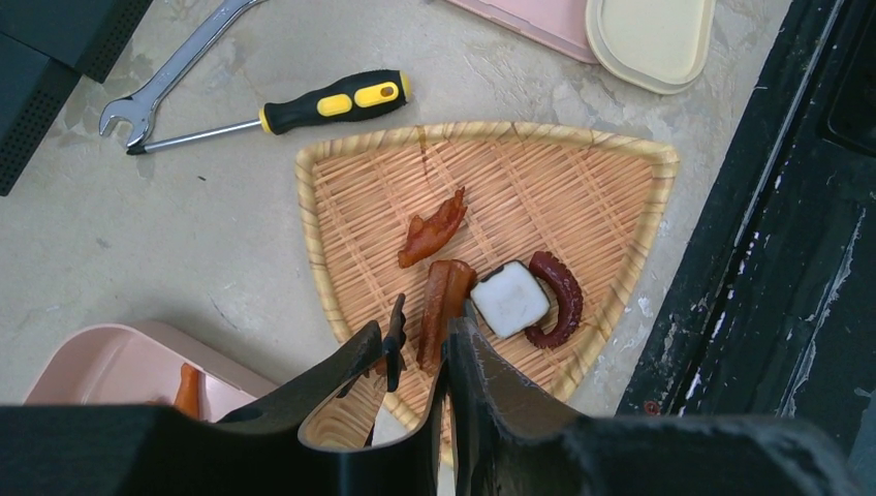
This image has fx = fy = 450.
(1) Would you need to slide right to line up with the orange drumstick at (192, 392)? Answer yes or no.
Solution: No.
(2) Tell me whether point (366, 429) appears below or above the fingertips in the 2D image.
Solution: Below.
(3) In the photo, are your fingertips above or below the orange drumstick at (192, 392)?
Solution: Above.
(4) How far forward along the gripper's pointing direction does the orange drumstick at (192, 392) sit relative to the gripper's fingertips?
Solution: 4.2 centimeters.
